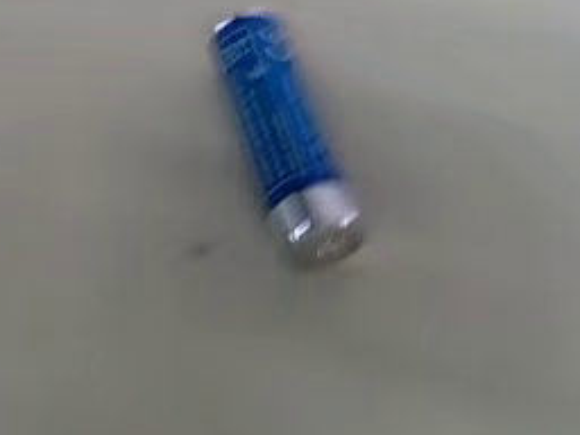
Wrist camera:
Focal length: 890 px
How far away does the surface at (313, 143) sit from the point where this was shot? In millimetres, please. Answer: 153 mm from the camera.
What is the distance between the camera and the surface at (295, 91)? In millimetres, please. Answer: It's 158 mm away.
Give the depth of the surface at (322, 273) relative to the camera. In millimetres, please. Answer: About 142 mm from the camera.
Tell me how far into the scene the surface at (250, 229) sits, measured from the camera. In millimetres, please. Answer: Around 146 mm.
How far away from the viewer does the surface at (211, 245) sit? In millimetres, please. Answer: Maybe 143 mm.
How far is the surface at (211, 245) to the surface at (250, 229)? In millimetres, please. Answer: It comes to 7 mm.
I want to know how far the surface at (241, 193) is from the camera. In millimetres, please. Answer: The surface at (241, 193) sits about 150 mm away.
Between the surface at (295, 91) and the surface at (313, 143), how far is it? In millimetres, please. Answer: approx 12 mm
